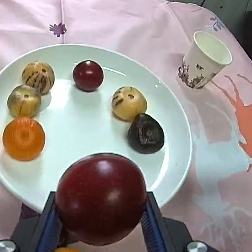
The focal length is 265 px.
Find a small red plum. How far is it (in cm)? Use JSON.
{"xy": [87, 75], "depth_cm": 34.2}
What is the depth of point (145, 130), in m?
0.318
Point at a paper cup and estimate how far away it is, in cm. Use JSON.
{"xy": [205, 61], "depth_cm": 36.4}
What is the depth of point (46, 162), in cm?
29.2
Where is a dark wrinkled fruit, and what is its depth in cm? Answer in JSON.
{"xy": [145, 132], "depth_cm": 31.6}
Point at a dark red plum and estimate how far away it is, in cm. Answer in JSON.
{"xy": [102, 197], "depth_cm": 9.6}
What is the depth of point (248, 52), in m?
1.368
